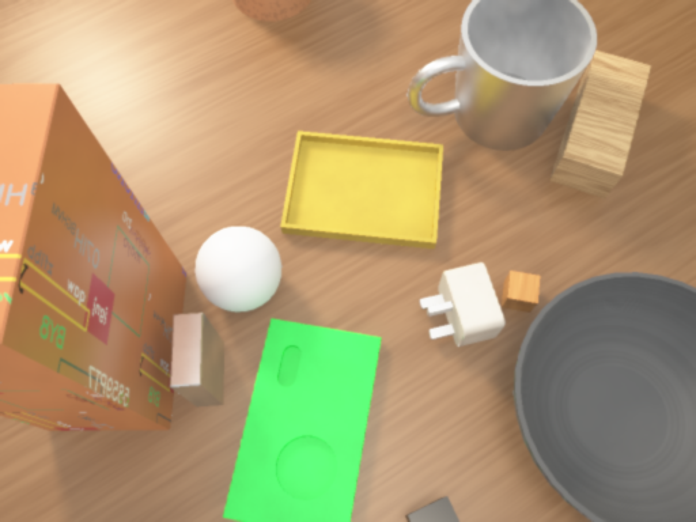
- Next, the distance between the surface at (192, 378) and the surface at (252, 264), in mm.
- 80 millimeters
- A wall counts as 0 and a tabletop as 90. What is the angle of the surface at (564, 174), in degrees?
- 0°
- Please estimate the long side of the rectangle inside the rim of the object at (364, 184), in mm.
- 106 millimeters
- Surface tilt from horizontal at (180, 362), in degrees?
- 1°
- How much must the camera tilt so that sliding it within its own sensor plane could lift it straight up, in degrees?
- 67°
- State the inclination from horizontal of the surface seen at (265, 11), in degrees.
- 89°
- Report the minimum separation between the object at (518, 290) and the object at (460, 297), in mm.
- 12 millimeters
